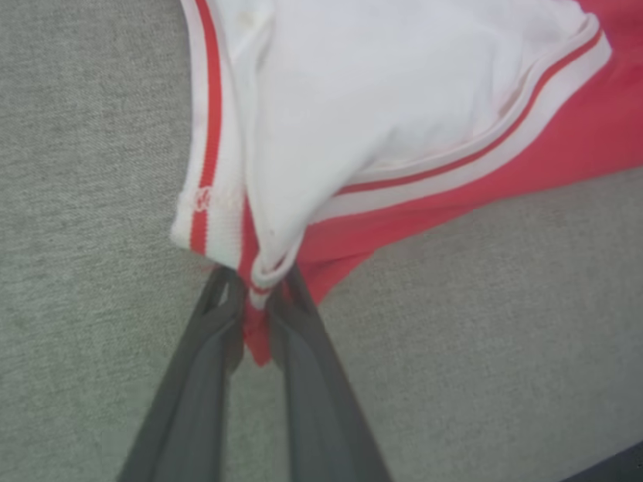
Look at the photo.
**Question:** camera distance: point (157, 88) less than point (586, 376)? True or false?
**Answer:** true

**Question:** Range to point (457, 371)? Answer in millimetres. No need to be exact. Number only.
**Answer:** 148

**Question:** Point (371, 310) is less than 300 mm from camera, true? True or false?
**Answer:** true

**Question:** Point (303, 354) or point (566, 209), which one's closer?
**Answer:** point (303, 354)

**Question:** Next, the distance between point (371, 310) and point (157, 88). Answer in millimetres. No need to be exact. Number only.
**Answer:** 113

